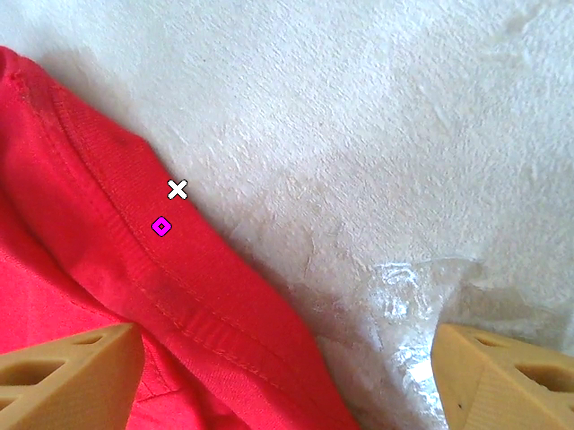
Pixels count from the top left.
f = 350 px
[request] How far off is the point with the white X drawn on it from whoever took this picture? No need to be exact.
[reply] approximately 11 cm
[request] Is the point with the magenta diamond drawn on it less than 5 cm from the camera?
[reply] no
